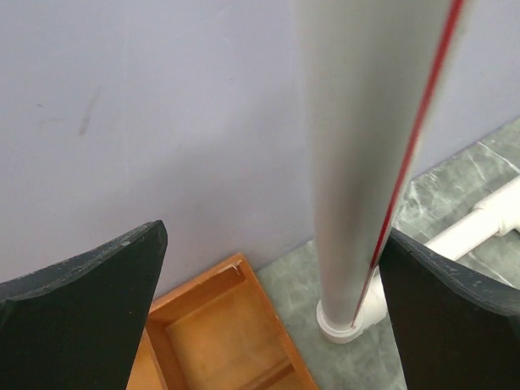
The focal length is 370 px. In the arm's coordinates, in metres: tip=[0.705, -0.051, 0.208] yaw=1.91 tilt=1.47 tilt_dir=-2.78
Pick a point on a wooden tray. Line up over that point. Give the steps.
Wooden tray: pixel (217, 343)
Going straight down, the gripper lands at: (307, 331)
Gap right in the picture ~ -0.074 m
Gap up in the picture ~ -0.010 m
Picture right, in the arm's axes = (cos(yaw), sin(yaw)) = (cos(1.91), sin(1.91)) = (-0.333, 0.943)
Picture up, in the arm's axes = (-sin(yaw), cos(yaw)) = (-0.943, -0.333)
Move = gap right * picture right + gap up * picture up = -0.074 * (-0.333, 0.943) + (-0.010) * (-0.943, -0.333) = (0.034, -0.066) m
Target = tip + move = (0.705, -0.051) + (0.034, -0.066) = (0.739, -0.117) m
Distance to move = sqrt(0.034**2 + (-0.066)**2) = 0.074 m
Lined up to begin with (within 0.02 m)? 0.074 >= 0.02, so no
